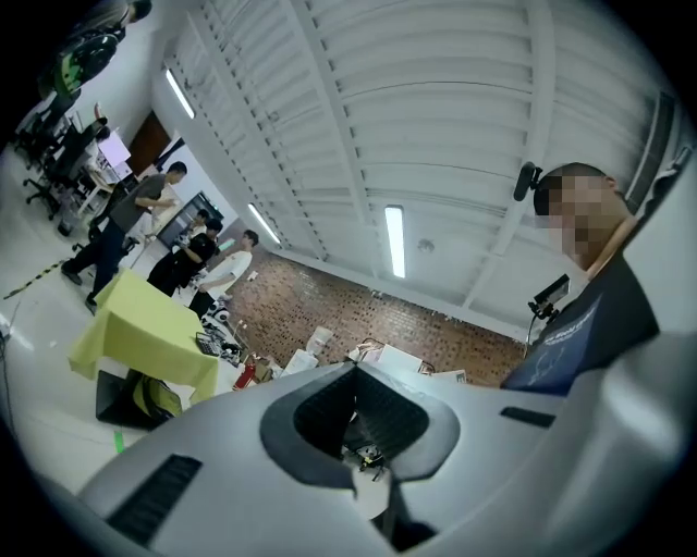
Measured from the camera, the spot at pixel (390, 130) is 123.7 centimeters away.
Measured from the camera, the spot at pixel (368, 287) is 316.9 centimeters away.
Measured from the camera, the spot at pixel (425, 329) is 244.6 centimeters away.
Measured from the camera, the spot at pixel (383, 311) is 280.6 centimeters away.
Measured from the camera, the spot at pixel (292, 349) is 280.9 centimeters away.
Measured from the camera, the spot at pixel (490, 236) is 155.3 centimeters away.
